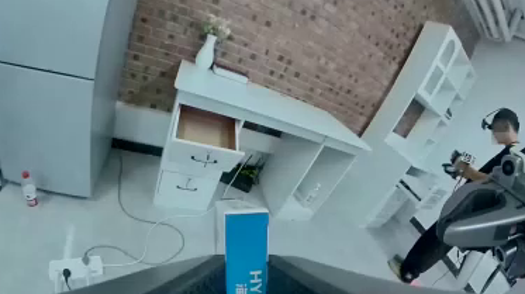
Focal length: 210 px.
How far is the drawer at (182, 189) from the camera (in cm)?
130.5
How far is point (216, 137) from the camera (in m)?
1.138
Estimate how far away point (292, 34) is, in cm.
145.0
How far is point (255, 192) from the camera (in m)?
1.819
